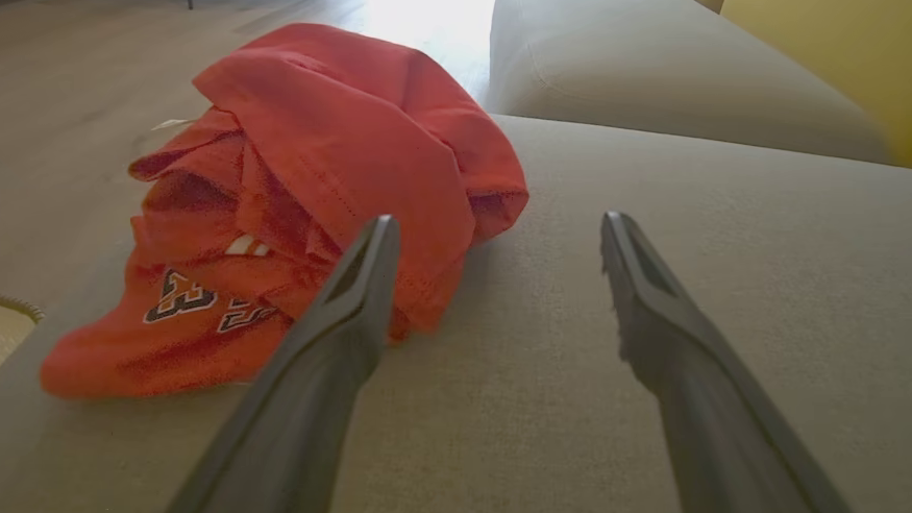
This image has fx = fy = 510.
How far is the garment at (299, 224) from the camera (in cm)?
23.4
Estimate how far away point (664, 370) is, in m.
0.076
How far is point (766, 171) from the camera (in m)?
0.446
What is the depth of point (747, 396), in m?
0.064
